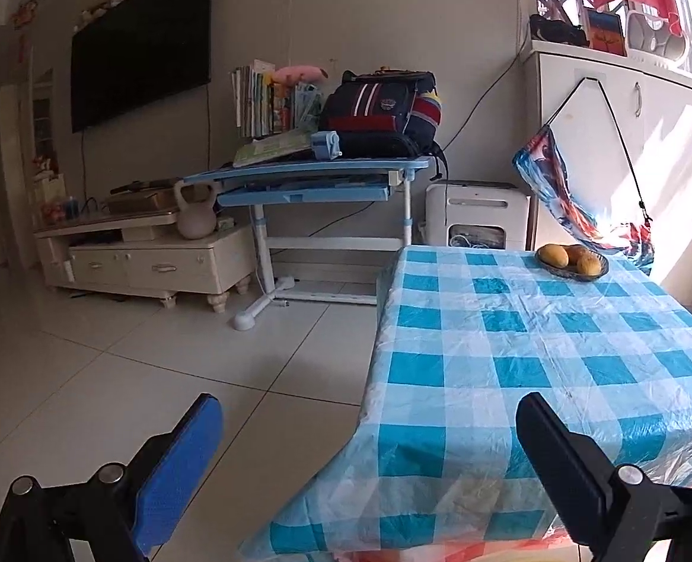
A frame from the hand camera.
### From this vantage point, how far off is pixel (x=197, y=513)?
0.608 m

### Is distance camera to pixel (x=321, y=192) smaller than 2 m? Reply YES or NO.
YES

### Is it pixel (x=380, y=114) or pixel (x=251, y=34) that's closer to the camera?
Pixel (x=380, y=114)

